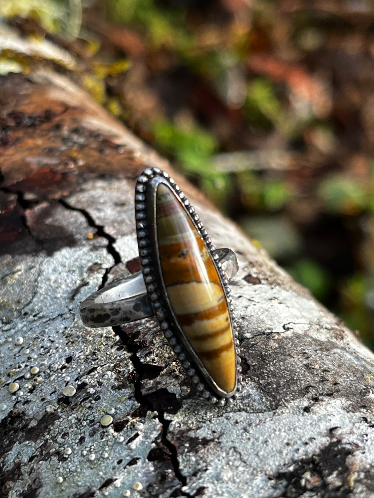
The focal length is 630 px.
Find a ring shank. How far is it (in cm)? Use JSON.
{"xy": [133, 297], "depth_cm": 8.0}
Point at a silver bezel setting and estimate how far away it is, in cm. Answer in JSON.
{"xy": [159, 286], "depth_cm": 8.1}
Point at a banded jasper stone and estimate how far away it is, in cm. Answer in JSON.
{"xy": [195, 289], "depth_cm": 8.0}
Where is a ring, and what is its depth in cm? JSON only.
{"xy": [177, 289], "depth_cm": 8.0}
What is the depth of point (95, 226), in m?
0.099
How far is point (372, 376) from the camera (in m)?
0.082
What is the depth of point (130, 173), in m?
0.110
